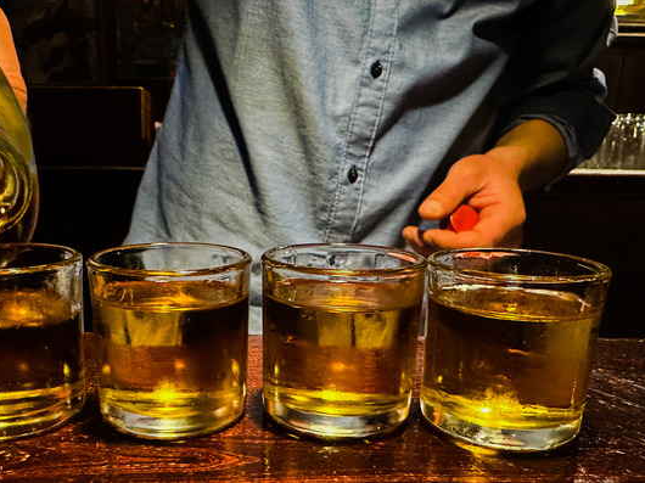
- I'd like to know the width of the drinking glass at (510, 346). Use centimeters. Roughly is fine. Use a full sentence.
- The drinking glass at (510, 346) is roughly 6 centimetres across.
- what depth is the drinking glass at (510, 346) at
Use centimeters. Roughly is fine. Use a full sentence.
- Looking through the camera, the drinking glass at (510, 346) is about 24 centimetres away.
